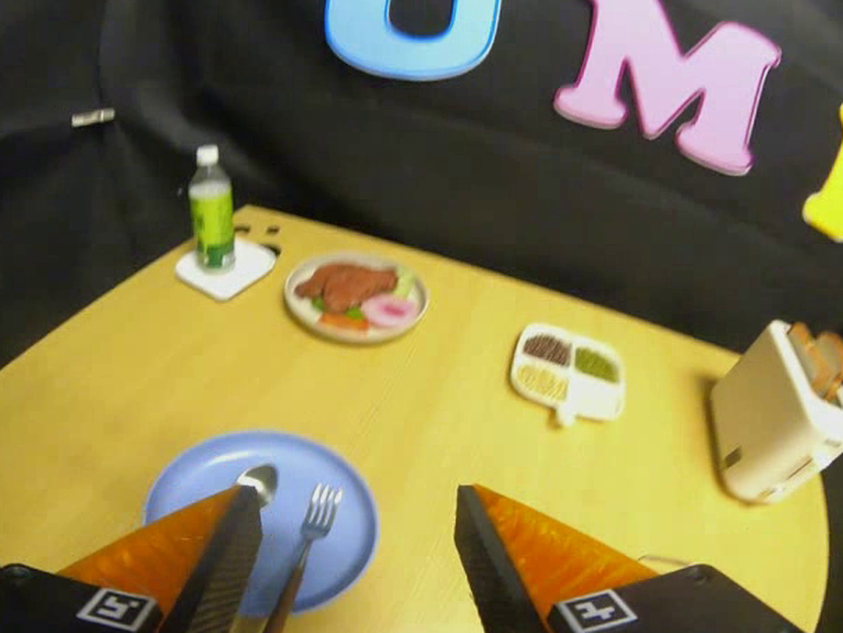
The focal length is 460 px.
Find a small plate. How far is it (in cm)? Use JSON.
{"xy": [343, 325], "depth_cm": 59.6}
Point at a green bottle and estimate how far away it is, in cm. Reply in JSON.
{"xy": [208, 193], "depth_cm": 59.2}
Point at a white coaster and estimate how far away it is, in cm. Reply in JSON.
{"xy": [220, 283], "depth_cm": 66.2}
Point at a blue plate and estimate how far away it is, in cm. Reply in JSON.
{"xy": [208, 469], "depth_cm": 38.8}
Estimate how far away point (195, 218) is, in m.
0.617
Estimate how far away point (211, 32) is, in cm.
69.6
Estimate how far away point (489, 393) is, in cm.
53.3
